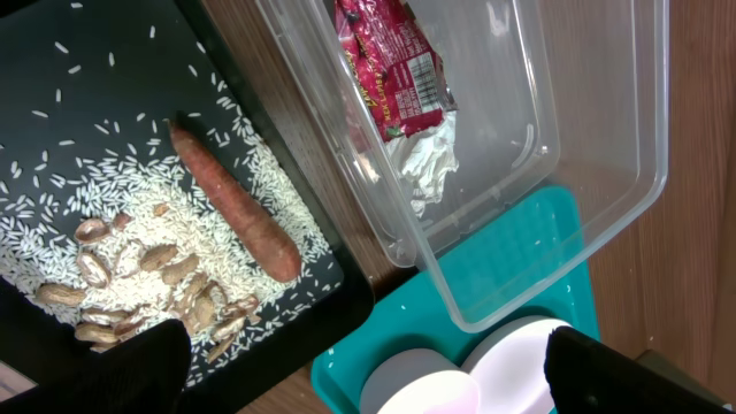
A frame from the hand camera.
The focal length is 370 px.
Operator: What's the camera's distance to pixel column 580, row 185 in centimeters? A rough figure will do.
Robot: 37 centimeters.
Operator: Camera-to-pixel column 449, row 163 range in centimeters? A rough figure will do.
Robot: 26 centimeters.
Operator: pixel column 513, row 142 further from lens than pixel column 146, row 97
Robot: Yes.
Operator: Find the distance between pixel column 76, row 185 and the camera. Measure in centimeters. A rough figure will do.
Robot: 21 centimeters.
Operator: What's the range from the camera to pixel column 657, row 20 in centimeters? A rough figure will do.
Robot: 21 centimeters.
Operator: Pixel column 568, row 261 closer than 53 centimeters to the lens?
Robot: Yes.
